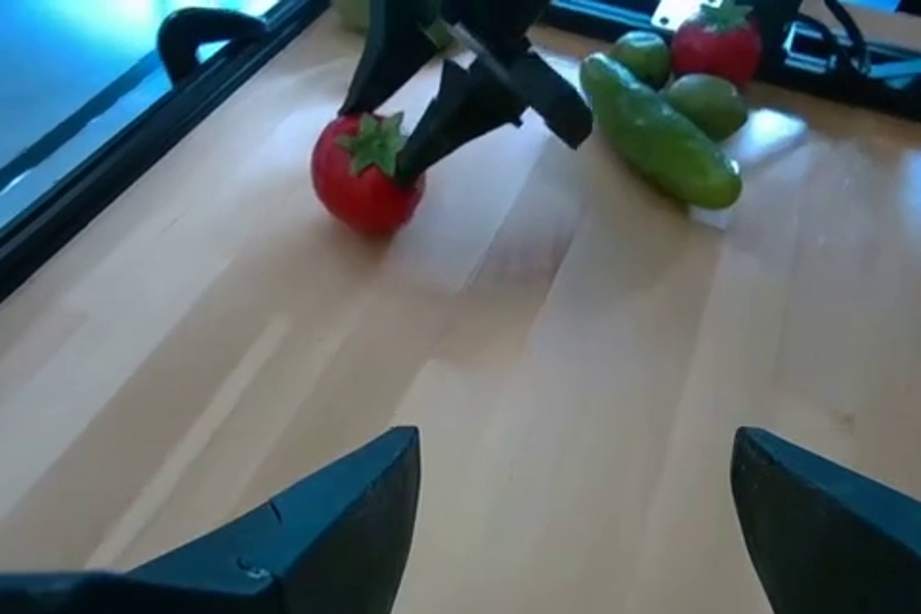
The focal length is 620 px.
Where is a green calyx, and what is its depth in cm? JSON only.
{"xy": [373, 146], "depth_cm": 36.1}
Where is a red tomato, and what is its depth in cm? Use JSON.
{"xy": [369, 201], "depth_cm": 37.0}
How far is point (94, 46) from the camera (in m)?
2.024
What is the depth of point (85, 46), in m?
2.022
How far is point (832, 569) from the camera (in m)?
0.076
